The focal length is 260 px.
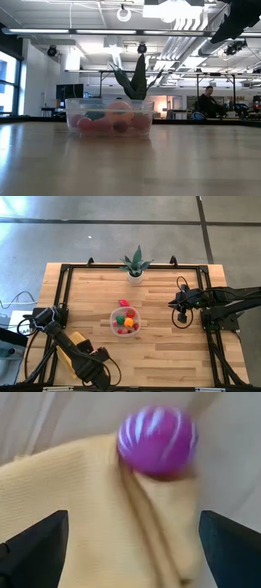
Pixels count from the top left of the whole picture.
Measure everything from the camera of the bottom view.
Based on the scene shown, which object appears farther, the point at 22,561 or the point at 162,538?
the point at 162,538

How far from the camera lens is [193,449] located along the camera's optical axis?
0.598 ft

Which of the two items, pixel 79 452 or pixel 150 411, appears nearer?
pixel 150 411

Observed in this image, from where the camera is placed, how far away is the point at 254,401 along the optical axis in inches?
7.64

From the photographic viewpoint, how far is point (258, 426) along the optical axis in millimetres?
201

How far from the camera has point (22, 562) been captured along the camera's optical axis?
0.06m

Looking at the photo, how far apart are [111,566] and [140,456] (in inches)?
4.18

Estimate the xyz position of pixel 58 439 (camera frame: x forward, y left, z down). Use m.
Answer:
(0.232, 0.066, -0.046)

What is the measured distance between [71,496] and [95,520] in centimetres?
2.9

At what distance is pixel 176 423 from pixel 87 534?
120 mm

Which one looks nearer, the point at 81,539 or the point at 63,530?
the point at 63,530

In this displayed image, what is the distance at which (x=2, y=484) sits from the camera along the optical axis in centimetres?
24.1

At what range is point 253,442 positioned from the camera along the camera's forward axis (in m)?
0.20

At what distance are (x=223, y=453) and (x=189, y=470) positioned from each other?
1.17 inches

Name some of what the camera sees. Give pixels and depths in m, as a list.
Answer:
- cloth [74, 524]: 0.228 m

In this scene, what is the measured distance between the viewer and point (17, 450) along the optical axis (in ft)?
0.80

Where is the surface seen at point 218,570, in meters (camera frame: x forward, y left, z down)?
(0.096, -0.031, 0.029)

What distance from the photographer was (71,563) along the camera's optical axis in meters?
0.24
